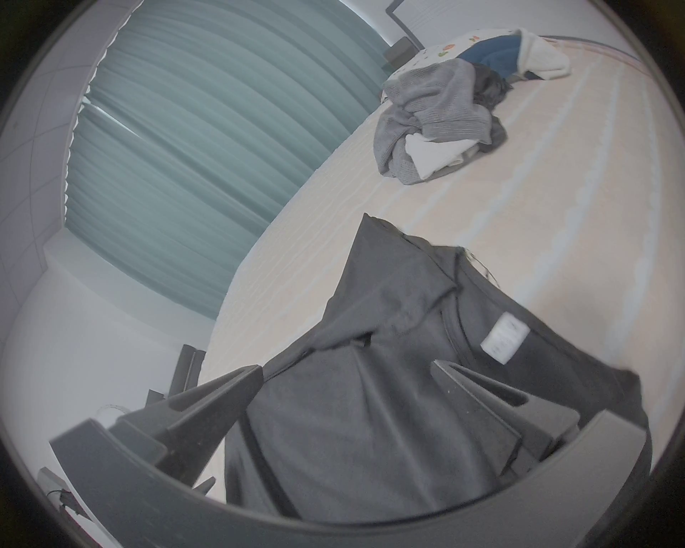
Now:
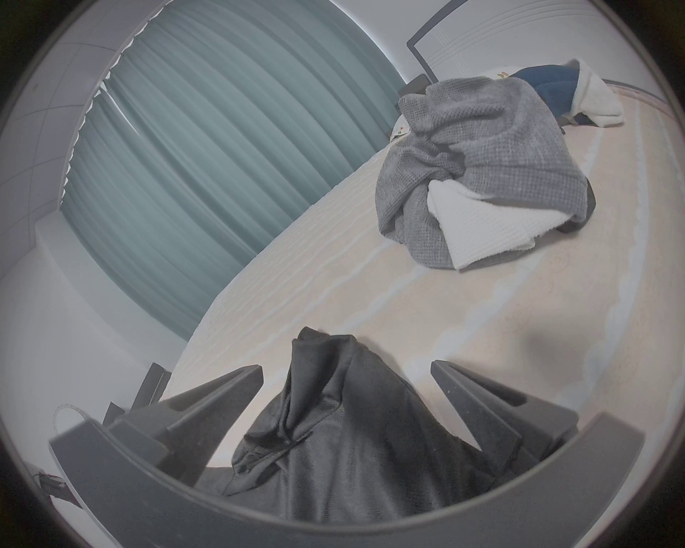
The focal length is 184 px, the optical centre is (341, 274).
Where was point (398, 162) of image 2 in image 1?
[385, 125]
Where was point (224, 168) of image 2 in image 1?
[226, 148]
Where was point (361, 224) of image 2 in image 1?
[365, 172]
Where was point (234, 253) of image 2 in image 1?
[247, 226]
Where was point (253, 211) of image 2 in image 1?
[259, 184]
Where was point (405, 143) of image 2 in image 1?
[390, 112]
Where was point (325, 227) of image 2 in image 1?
[335, 181]
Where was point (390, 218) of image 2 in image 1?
[385, 162]
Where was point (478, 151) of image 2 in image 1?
[423, 116]
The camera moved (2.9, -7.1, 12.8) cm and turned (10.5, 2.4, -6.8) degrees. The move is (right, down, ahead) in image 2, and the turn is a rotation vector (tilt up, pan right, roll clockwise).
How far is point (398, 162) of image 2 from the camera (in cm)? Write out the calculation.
In image 1: (385, 125)
Lens distortion: too large to triangulate
Estimated depth ≈ 18.4 cm
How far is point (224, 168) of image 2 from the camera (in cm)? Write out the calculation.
In image 1: (226, 148)
Lens distortion: too large to triangulate
Estimated depth ≈ 104.7 cm
